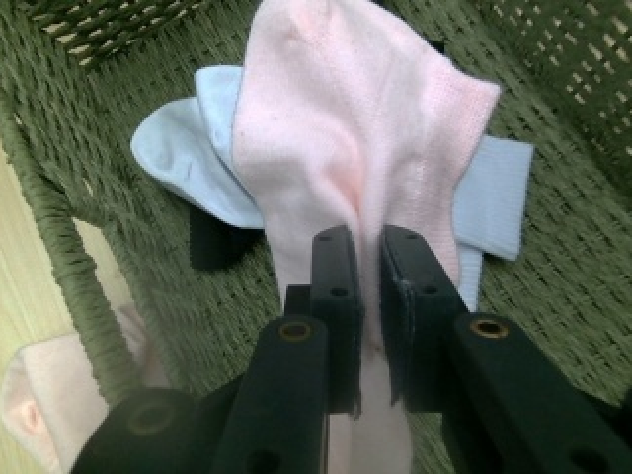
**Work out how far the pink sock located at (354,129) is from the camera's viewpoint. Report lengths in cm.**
9.7 centimeters

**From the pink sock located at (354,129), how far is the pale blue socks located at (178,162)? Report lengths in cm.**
18.2 centimeters

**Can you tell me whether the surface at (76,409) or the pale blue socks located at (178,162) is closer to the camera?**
the surface at (76,409)

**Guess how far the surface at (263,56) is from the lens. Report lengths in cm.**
9.9 centimeters

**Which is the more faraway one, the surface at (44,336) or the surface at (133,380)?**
the surface at (44,336)

